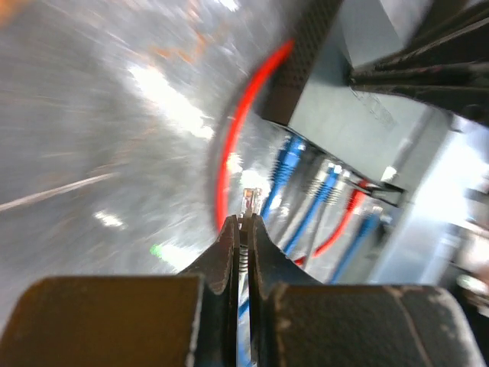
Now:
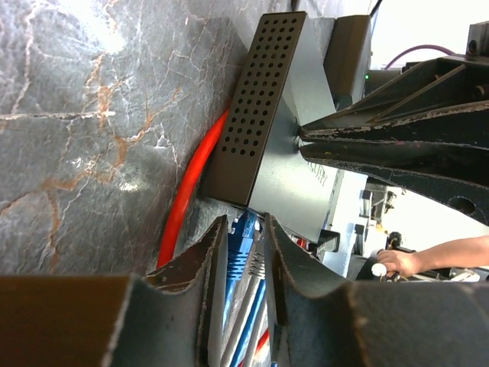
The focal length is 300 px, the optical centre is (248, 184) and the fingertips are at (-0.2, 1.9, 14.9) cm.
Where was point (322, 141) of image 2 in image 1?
[365, 76]
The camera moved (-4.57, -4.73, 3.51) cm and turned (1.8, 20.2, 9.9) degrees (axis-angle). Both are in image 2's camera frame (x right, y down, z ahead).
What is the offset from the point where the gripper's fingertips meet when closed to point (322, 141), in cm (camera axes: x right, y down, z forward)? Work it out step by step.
In image 1: (365, 76)
Lens distortion: small
Corrected for the turn = (365, 76) rotated by (-1.8, -20.2, -9.9) degrees = (236, 84)
Parallax in x = 236 − 322 = -86 px
Pixels from centre = 236 − 248 = -12 px
Depth = (focal length × move right − pixels from centre × move ahead) ÷ parallax = (300 × (-4.57) − (-12) × 3.51) ÷ (-86) = (-1371 − (-42.12)) ÷ (-86) = -1328.88 ÷ (-86) = 15.5 cm
Right of the camera = (x − centre x) × depth ÷ focal length = (322 − 248) × 15.5 ÷ 300 = 3.8 cm
Down from the camera = (y − centre y) × depth ÷ focal length = (141 − 184) × 15.5 ÷ 300 = -2.2 cm
Offset = (right, down, depth) − fingertips = (3.8, -2.2, 15.5) − (-0.2, 1.9, 14.9) = (4.0, -4.1, 0.6) cm
Is that point where the fingertips would close? no
